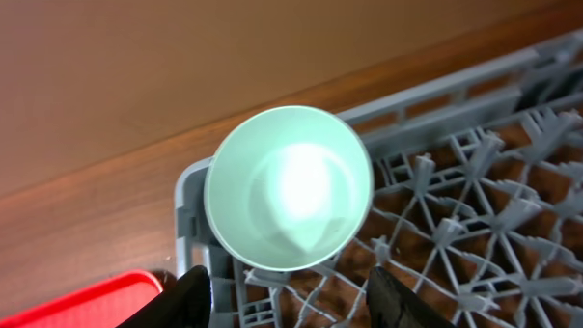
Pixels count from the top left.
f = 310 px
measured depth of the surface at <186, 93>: 15.1 inches
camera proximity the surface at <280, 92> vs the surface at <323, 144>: the surface at <323, 144>
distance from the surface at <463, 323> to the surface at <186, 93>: 14.7 inches
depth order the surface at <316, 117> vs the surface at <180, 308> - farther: the surface at <316, 117>
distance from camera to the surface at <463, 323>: 10.3 inches
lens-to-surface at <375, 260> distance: 11.9 inches
